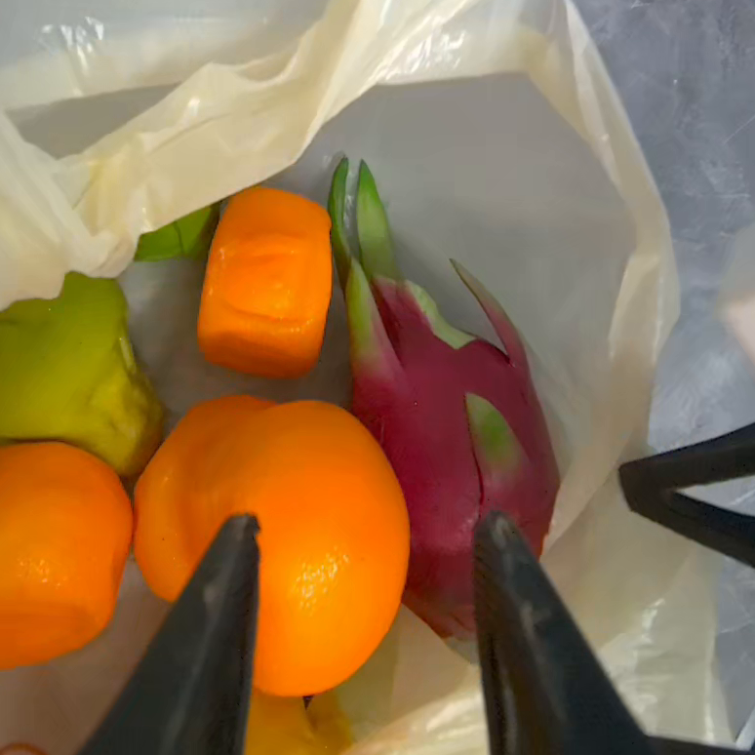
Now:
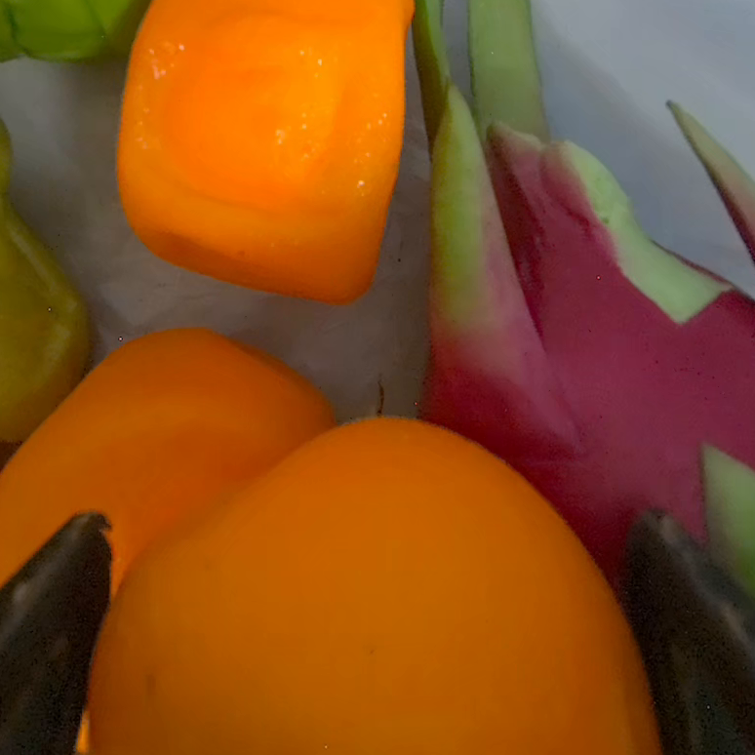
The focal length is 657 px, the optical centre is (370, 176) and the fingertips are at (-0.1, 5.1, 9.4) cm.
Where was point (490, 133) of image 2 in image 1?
[372, 279]
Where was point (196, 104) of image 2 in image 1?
[238, 273]
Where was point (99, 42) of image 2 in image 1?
[180, 249]
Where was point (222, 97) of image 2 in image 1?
[250, 269]
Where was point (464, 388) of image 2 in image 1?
[363, 392]
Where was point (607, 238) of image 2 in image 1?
[426, 320]
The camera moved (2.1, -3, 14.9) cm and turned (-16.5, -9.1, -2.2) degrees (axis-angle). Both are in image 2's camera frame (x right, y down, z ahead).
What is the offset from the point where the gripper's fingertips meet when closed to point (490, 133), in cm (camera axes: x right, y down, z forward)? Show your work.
In image 1: (372, 279)
Lens distortion: small, but non-square pixels can throw off triangulation
Depth ≈ 13.7 cm
Right of the camera = (x - centre x) · depth / focal length = (490 - 370) · 13.7 / 657 = 2.5 cm
Down from the camera = (y - centre y) · depth / focal length = (133 - 176) · 13.7 / 657 = -0.9 cm
From the fingertips = (right, down, depth) - fingertips = (2.5, -0.9, 13.7) - (-0.1, 5.1, 9.4) = (2.6, -6.0, 4.3) cm
Between the fingers? no
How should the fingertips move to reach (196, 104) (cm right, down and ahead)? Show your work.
In image 1: (238, 273)
Lens distortion: small
With the camera's turn undone = (238, 273) rotated by (16.5, 9.1, 2.2) degrees = (345, 79)
Disparity in x = 345 - 196 = 149 px
Pixels from centre = 345 - 370 = -25 px
Depth = (focal length · move right - pixels from centre · move ahead) / disparity = (657 · 2.1 - (-25) · 14.9) / 149 = (1379.7 - (-372.5)) / 149 = 1752.2 / 149 = 11.8 cm
Right of the camera = (x - centre x) · depth / focal length = (196 - 370) · 11.8 / 657 = -3.1 cm
Down from the camera = (y - centre y) · depth / focal length = (104 - 176) · 11.8 / 657 = -1.3 cm
From the fingertips = (right, down, depth) - fingertips = (-3.1, -1.3, 11.8) - (-0.1, 5.1, 9.4) = (-3.0, -6.4, 2.4) cm
Between the fingers? no
